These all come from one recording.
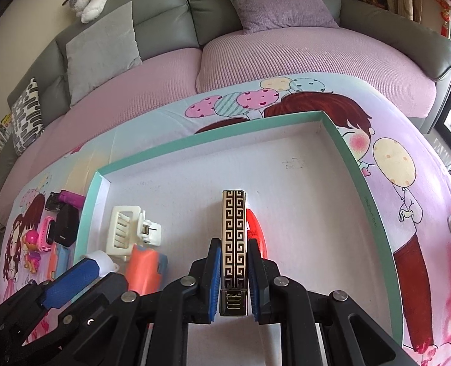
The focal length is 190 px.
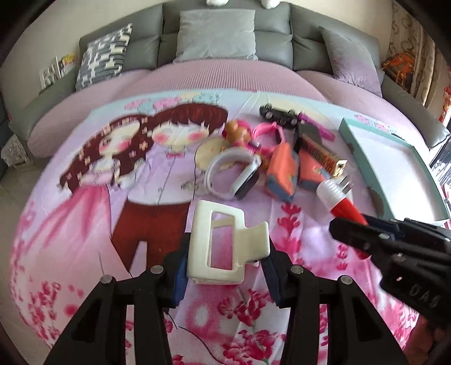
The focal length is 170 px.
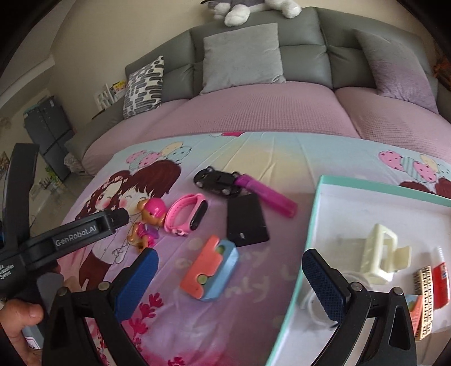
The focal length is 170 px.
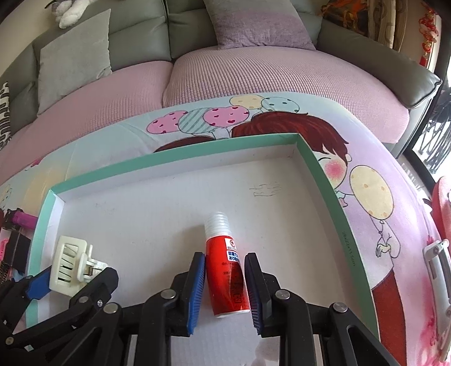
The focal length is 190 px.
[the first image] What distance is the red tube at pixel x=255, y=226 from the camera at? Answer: 0.143 metres
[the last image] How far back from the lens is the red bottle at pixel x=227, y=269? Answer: 0.104 metres
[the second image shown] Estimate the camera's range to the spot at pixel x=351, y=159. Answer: 0.233 metres
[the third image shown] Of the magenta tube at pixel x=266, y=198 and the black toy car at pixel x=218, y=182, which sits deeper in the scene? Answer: The black toy car
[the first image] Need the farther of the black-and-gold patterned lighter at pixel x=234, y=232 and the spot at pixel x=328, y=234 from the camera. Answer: The spot at pixel x=328, y=234
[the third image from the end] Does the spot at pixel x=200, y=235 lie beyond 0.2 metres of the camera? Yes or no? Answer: No
